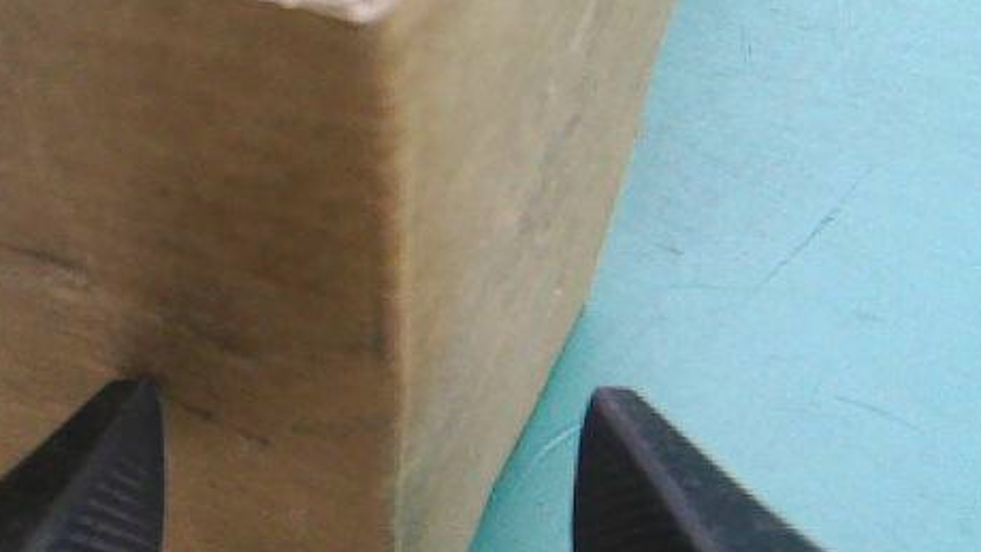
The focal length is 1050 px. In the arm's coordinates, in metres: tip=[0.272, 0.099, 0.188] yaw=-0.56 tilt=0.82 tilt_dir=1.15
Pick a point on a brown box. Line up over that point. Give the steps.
Brown box: at (3, 163)
Where the gripper would land: (369, 459)
Gap right in the picture ≈ -0.029 m
Gap up in the picture ≈ 0.021 m
Picture right, in the arm's axes = (cos(yaw), sin(yaw)) = (cos(-0.56), sin(-0.56)) = (0.847, -0.531)
Picture up, in the arm's axes = (-sin(yaw), cos(yaw)) = (0.531, 0.847)
Move = gap right * picture right + gap up * picture up = -0.029 * (0.847, -0.531) + 0.021 * (0.531, 0.847) = (-0.013, 0.033) m
New position = tip + move = (0.272, 0.099) + (-0.013, 0.033) = (0.259, 0.132) m
Length of the move = sqrt((-0.013)^2 + 0.033^2) = 0.035 m
Lined up already (within 0.02 m)? 0.035 >= 0.02, so no
